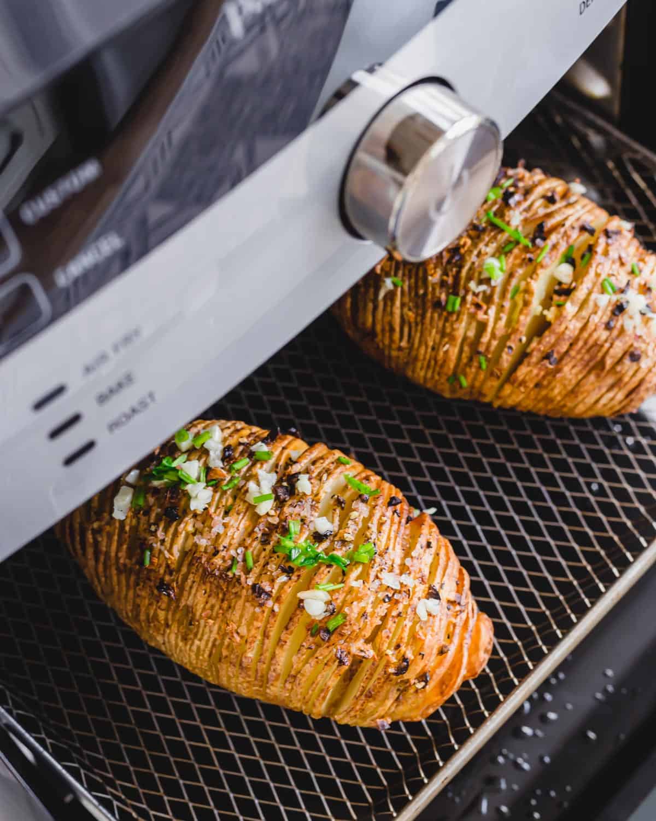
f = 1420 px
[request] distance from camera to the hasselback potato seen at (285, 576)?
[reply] Maybe 16.6 in.
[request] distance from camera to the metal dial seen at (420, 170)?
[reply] Maybe 12.1 in.
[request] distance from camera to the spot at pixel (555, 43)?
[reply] Maybe 13.6 in.
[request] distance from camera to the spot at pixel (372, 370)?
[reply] Maybe 20.8 in.
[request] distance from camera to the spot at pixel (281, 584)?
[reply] Maybe 16.6 in.
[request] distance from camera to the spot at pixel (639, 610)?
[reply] Maybe 18.9 in.
